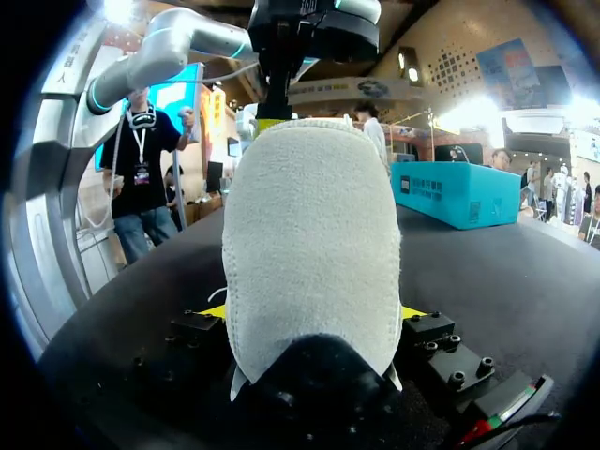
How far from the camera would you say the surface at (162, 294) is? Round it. The surface at (162, 294) appears at a camera distance of 7in.
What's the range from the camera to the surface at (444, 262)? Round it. Seen from the camera, the surface at (444, 262) lies at a depth of 9in.
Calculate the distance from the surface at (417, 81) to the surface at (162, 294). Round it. Taking depth into account, the surface at (417, 81) and the surface at (162, 294) are 281in apart.
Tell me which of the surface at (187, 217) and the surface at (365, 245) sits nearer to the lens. Of the two, the surface at (187, 217) and the surface at (365, 245), the one nearest the camera is the surface at (365, 245).
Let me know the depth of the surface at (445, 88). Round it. The camera is separated from the surface at (445, 88) by 147in.
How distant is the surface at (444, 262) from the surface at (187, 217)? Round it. Straight-line distance, the surface at (187, 217) to the surface at (444, 262): 79in.
